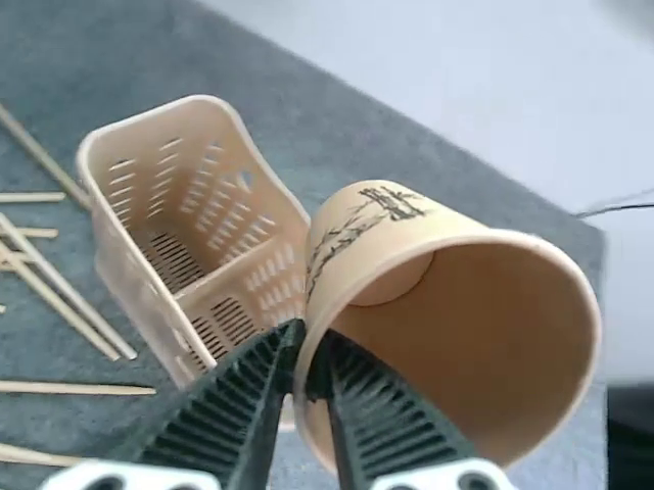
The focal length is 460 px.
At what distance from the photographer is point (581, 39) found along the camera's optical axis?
1.399ft

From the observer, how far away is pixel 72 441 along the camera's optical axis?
11.37 inches

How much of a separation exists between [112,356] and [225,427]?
0.852ft

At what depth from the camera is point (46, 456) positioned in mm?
279

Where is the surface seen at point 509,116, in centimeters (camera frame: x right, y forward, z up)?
(20.8, 52.1, 13.7)

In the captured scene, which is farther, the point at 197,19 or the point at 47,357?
the point at 197,19

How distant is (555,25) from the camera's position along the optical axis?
1.391 feet

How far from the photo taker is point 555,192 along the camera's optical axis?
58.5cm

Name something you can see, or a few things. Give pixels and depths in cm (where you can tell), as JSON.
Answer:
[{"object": "basket", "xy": [194, 204], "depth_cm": 34.6}, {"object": "paper cup", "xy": [439, 306]}]

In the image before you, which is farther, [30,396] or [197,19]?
[197,19]

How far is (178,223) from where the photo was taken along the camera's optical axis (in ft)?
1.21

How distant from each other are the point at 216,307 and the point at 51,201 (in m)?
0.14

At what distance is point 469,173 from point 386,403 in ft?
1.67

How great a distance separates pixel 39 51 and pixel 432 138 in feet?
1.31

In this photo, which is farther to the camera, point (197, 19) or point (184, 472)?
point (197, 19)

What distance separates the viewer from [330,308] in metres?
0.11

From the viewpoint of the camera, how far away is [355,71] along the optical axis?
20.49 inches

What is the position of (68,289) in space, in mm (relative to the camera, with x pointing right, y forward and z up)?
(-170, 314, -33)
